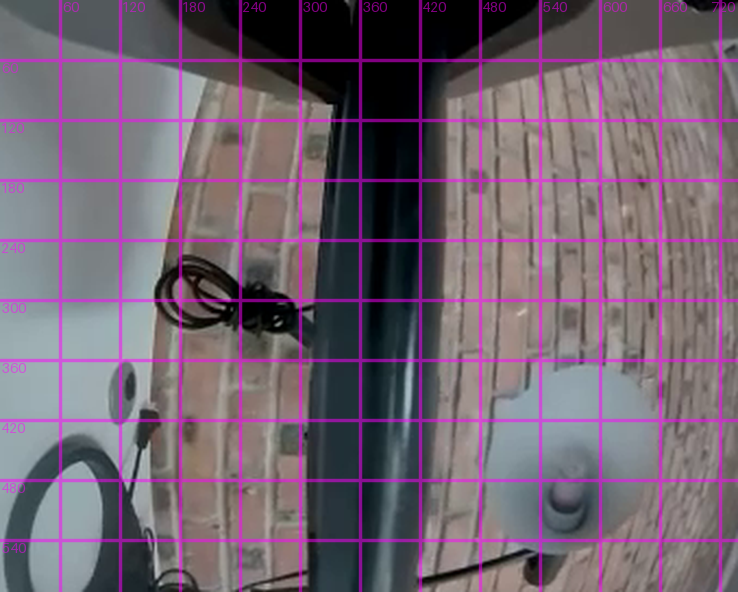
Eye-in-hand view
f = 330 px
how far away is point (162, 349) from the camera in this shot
0.344 m
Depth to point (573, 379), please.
0.249 m
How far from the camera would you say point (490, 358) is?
0.442 m
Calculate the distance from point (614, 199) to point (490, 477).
0.548 m
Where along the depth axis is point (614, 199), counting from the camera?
0.515 m
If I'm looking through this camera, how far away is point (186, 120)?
0.333 m
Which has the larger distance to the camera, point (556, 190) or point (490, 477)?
point (556, 190)
